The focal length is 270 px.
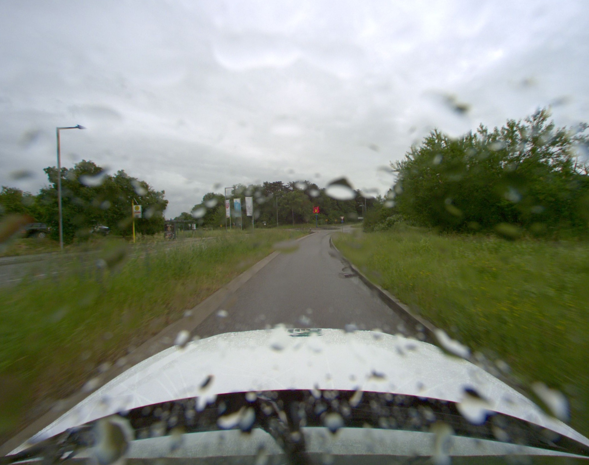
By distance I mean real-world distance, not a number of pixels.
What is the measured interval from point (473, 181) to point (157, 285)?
502 inches

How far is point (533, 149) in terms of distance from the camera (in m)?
10.4

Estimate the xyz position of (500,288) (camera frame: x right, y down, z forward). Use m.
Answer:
(3.05, 0.82, 3.93)

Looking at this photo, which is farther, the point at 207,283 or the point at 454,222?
the point at 454,222

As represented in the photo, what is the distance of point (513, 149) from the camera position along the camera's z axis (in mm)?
11589

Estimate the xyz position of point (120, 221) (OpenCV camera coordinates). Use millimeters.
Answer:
(-16370, -973, 25241)

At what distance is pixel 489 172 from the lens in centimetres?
1192

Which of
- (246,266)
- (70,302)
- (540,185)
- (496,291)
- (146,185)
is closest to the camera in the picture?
(496,291)

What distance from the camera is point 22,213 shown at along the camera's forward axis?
3008 cm

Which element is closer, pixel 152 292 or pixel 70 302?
pixel 70 302

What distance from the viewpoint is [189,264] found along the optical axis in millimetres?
6904

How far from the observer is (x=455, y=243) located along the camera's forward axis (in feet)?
30.6

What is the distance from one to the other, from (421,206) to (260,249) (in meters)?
12.3

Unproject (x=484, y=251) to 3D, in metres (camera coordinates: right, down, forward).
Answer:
(5.18, 0.51, 7.20)

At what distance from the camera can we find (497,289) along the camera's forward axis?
12.5ft

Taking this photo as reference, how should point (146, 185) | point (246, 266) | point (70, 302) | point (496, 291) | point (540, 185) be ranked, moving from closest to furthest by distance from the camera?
point (496, 291)
point (70, 302)
point (246, 266)
point (540, 185)
point (146, 185)

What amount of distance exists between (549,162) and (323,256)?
1238 centimetres

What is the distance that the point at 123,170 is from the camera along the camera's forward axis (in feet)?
85.9

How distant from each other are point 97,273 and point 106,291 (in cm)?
81

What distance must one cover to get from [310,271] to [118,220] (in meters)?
24.4

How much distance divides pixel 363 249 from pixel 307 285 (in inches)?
198

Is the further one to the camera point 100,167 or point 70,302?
point 100,167

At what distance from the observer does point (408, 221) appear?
84.8 feet
